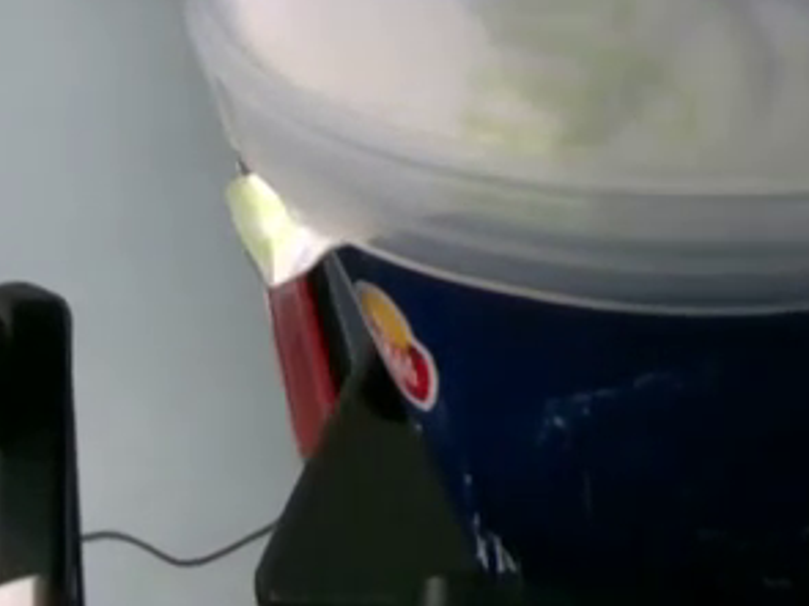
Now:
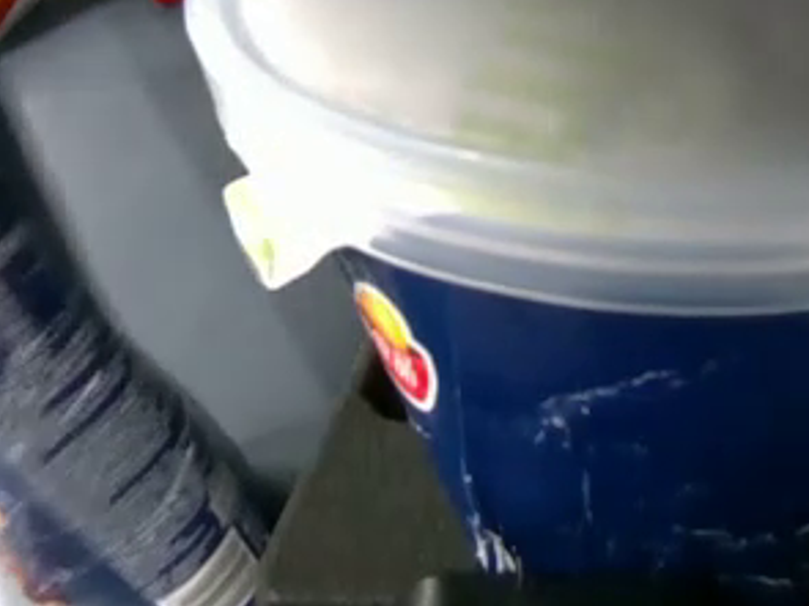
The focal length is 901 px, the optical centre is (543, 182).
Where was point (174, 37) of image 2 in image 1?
hidden
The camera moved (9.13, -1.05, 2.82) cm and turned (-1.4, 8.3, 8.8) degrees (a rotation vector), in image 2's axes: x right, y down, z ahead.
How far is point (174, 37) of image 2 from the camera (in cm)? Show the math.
Match in image 1: hidden, so can't triangulate
Depth by eye ≈ 46.9 cm
